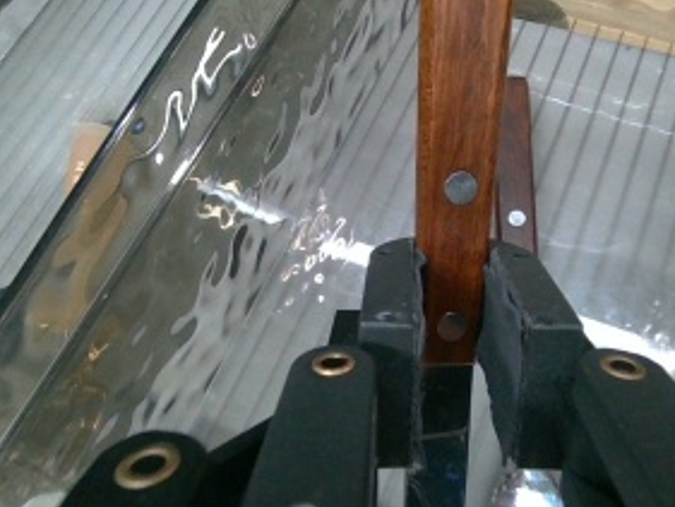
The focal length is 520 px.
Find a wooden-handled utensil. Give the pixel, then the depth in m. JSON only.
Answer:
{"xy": [467, 135], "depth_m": 0.073}

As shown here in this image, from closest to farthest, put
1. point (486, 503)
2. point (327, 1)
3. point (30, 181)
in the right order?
point (486, 503) → point (327, 1) → point (30, 181)

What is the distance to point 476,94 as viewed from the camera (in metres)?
0.071

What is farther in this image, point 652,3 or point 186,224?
point 652,3

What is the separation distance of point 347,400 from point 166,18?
241 millimetres

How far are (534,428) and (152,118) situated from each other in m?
0.122

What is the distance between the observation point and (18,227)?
0.227 metres

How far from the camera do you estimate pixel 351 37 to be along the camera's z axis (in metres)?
0.197

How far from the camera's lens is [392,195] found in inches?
7.87

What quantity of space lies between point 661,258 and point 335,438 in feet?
0.539

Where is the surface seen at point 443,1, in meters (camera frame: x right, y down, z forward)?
(0.014, -0.034, 0.068)

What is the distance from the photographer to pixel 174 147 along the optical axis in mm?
150

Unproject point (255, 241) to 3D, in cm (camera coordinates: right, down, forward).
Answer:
(-2.8, -0.4, 18.6)

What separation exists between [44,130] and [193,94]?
12.7cm

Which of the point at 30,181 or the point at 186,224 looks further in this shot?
the point at 30,181

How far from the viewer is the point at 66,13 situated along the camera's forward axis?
0.266 m

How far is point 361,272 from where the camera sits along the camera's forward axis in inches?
7.53

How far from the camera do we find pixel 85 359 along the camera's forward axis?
14.3 centimetres
